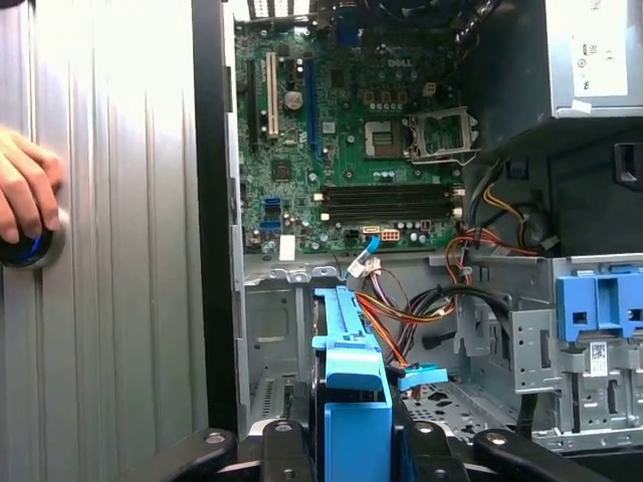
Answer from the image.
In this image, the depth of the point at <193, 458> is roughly 9cm.
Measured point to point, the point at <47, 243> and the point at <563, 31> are 50cm apart.
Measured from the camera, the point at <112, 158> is 43cm away.
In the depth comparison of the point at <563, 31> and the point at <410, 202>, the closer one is the point at <563, 31>.
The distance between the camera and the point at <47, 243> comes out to 40cm.
